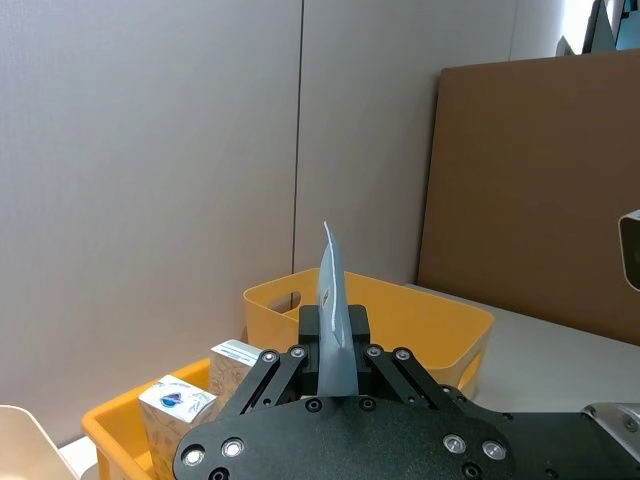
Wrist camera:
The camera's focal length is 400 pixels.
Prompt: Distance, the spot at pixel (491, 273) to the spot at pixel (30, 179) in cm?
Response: About 85.0cm.

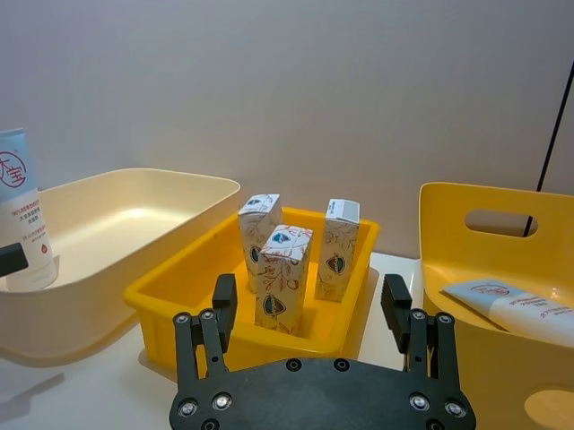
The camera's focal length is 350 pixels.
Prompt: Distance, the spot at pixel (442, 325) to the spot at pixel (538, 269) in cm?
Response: About 37.8cm.

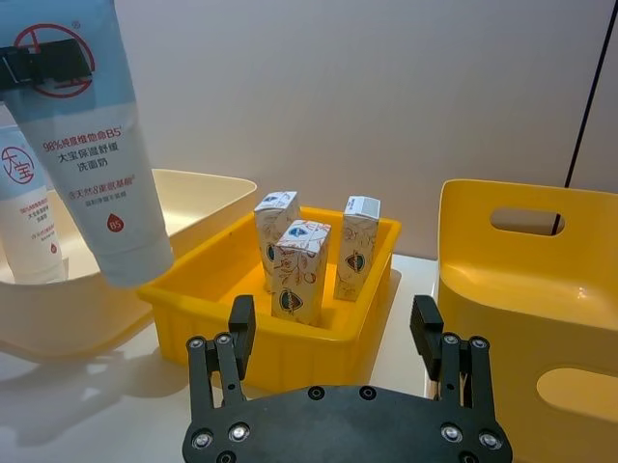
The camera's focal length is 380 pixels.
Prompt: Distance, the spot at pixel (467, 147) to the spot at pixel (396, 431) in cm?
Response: About 41.6cm.

